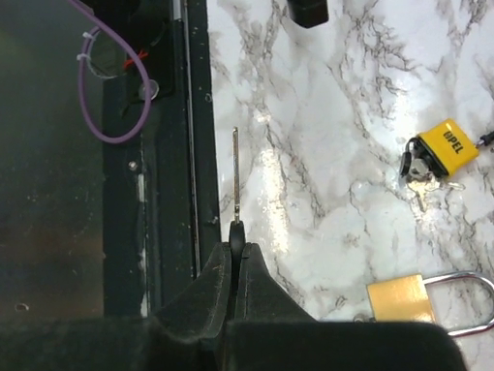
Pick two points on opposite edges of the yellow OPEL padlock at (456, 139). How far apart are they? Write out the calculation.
Real size ≈ 4.4 cm
Endpoints: (447, 119), (467, 162)
Size in the image = sqrt((467 - 447)^2 + (162 - 119)^2) = 47 px
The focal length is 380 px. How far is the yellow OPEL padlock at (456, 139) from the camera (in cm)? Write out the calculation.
Distance = focal length * real size / size in the image = 380 * 4.4 / 47 = 35.6 cm
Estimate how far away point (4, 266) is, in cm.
52.8
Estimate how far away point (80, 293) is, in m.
0.48
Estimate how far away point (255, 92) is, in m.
0.45
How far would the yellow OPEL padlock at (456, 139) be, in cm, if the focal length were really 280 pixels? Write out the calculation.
Distance = focal length * real size / size in the image = 280 * 4.4 / 47 = 26.2 cm
